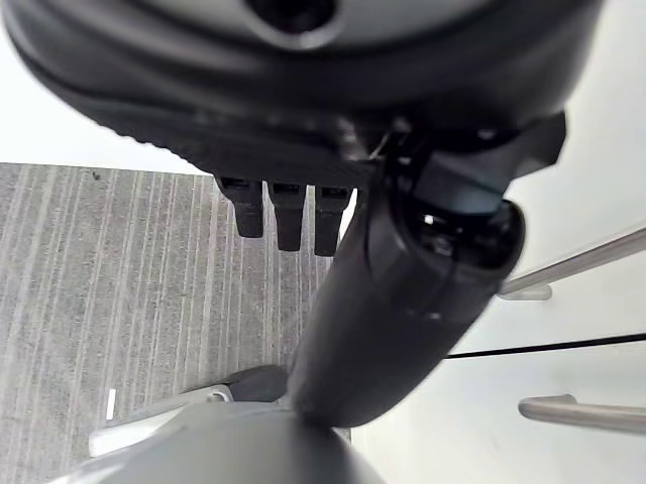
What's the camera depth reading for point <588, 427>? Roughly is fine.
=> approx. 5 in
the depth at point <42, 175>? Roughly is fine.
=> approx. 26 in
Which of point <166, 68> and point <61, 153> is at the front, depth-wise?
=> point <166, 68>
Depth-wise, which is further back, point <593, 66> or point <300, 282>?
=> point <300, 282>
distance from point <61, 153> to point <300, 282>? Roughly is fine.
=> approx. 23 in
